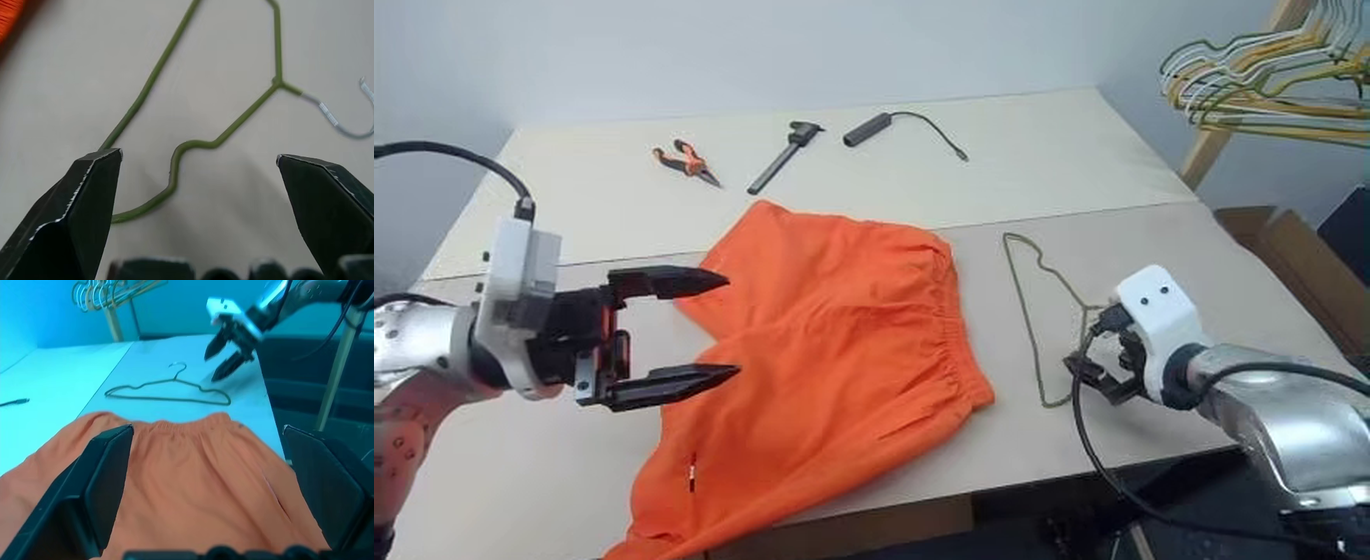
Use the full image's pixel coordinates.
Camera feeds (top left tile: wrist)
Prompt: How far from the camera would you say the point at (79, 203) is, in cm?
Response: 6.1

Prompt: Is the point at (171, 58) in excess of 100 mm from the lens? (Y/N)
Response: Y.

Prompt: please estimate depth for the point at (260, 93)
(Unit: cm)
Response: 18.6

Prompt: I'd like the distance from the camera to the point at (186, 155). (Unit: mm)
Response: 154

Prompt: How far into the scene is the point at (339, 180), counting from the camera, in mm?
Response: 69

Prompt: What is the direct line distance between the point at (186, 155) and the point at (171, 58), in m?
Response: 0.073

